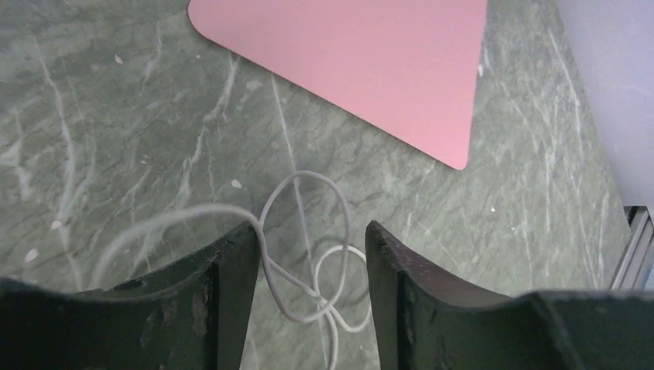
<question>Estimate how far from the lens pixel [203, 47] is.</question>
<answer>166 mm.</answer>
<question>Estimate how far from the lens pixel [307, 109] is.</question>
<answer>195 mm.</answer>
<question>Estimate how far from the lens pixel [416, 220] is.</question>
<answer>236 mm.</answer>
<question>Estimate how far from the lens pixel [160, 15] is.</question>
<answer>156 mm.</answer>
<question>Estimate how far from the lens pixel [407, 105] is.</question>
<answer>236 mm.</answer>
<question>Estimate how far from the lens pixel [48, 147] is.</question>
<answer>131 mm.</answer>
